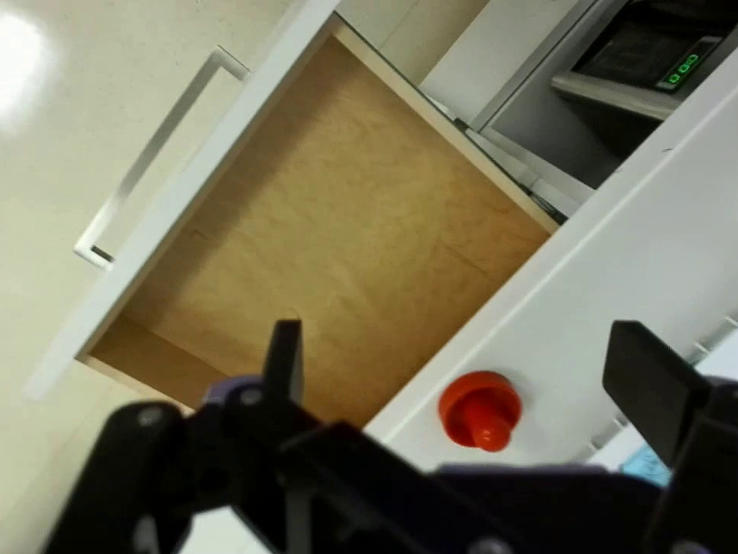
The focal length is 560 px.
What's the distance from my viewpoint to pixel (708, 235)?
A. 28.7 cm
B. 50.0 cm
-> B
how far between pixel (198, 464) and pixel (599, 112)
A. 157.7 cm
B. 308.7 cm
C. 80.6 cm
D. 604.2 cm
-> C
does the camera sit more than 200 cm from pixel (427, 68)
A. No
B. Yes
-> A
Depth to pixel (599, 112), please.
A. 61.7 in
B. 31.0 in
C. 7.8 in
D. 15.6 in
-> B
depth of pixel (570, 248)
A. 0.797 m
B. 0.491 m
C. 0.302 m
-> B
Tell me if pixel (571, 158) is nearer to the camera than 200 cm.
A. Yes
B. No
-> A
